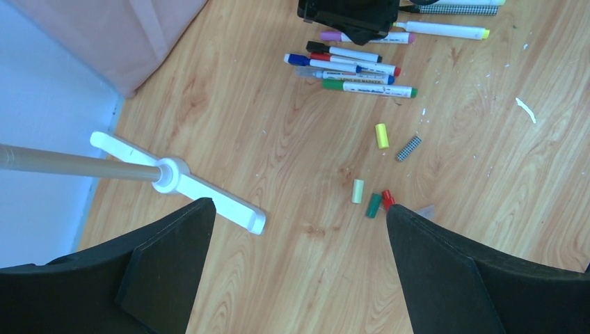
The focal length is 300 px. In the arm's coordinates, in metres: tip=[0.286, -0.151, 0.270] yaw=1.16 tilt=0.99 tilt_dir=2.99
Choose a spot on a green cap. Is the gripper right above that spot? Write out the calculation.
Green cap: pixel (376, 197)
Going straight down, the gripper lands at: (374, 198)
Offset right in the image ≈ 0.002 m
Offset up in the image ≈ 0.000 m
Image right, in the arm's axes = (cos(yaw), sin(yaw)) = (cos(1.16), sin(1.16)) = (0.399, 0.917)
Image up, in the arm's axes = (-sin(yaw), cos(yaw)) = (-0.917, 0.399)
Move = offset right × image right + offset up × image up = 0.002 × (0.399, 0.917) + 0.000 × (-0.917, 0.399) = (0.001, 0.002) m
Goal = tip + move = (0.286, -0.151) + (0.001, 0.002) = (0.287, -0.149) m
Length of the move = √(0.001² + 0.002²) = 0.002 m
Lined up (within 0.02 m)? 0.002 < 0.02, so yes
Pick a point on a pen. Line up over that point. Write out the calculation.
Pen: pixel (296, 59)
Going straight down, the gripper lands at: (374, 198)
Offset right in the image ≈ -0.105 m
Offset up in the image ≈ 0.190 m
Image right, in the arm's axes = (cos(yaw), sin(yaw)) = (cos(1.16), sin(1.16)) = (0.399, 0.917)
Image up, in the arm's axes = (-sin(yaw), cos(yaw)) = (-0.917, 0.399)
Move = offset right × image right + offset up × image up = -0.105 × (0.399, 0.917) + 0.190 × (-0.917, 0.399) = (-0.216, -0.020) m
Goal = tip + move = (0.286, -0.151) + (-0.216, -0.020) = (0.070, -0.171) m
Length of the move = √((-0.216)² + (-0.020)²) = 0.217 m
Lined up before moving (within 0.02 m)? 0.217 ≥ 0.02, so no
